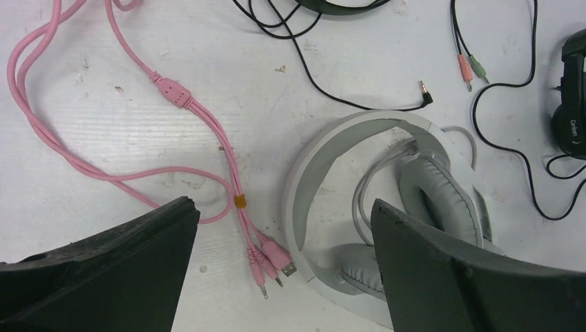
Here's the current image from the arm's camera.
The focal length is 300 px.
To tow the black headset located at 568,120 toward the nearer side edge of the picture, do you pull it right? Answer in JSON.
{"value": "yes"}
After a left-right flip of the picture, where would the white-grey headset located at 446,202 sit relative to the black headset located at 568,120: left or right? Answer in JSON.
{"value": "right"}
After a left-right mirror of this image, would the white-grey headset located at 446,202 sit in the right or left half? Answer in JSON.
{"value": "left"}
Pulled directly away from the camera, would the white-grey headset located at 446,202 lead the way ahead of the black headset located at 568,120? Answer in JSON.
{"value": "no"}
